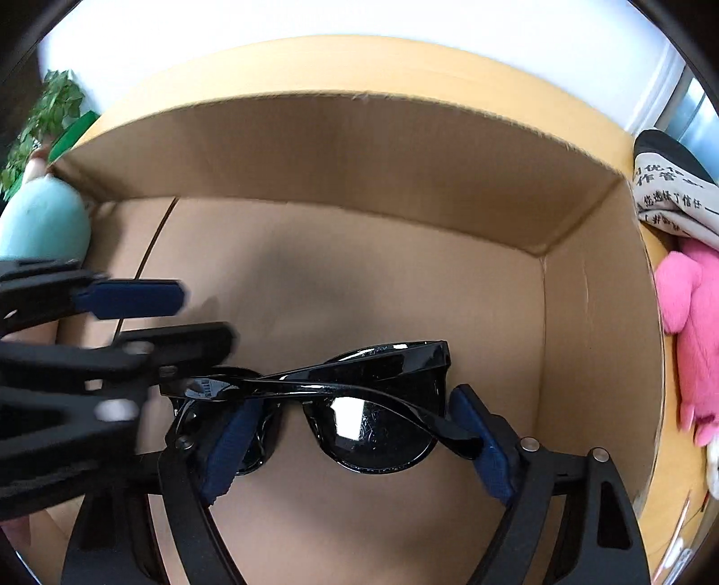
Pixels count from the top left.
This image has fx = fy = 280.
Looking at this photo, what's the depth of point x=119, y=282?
0.094 meters.
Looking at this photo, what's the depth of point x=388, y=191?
0.128 meters.
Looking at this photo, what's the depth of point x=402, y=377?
0.117 meters.
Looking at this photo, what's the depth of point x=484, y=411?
0.089 meters.
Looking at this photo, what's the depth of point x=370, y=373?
0.110 meters.
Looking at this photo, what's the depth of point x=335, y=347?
0.135 meters.
